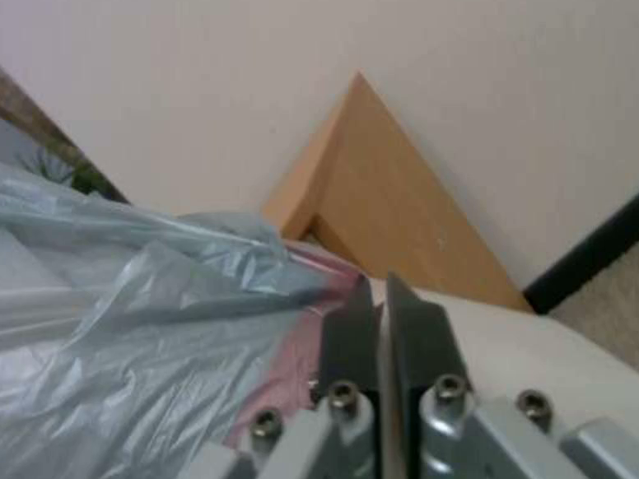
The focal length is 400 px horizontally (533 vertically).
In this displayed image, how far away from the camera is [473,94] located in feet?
1.86

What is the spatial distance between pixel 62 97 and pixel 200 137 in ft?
0.78

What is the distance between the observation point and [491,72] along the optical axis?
554 mm

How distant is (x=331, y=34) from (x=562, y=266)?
1.492ft

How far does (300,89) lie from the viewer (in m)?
0.62

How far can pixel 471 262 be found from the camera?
0.50m

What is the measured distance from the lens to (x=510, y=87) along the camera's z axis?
21.89 inches

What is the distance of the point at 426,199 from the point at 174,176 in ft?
1.44

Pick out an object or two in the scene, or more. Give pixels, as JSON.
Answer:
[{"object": "pink band", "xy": [282, 365]}]

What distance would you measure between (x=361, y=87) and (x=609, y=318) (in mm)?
445

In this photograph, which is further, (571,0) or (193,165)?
(193,165)

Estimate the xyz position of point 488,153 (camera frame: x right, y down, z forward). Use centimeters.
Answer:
(25.4, -9.7, 59.1)

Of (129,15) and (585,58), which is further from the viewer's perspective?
(129,15)

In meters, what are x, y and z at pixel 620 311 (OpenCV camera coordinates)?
(0.442, 0.079, 0.554)

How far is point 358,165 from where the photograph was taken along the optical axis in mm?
380

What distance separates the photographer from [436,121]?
0.59m

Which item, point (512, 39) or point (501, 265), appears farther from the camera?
point (501, 265)

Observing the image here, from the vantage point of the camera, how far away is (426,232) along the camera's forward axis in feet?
1.41
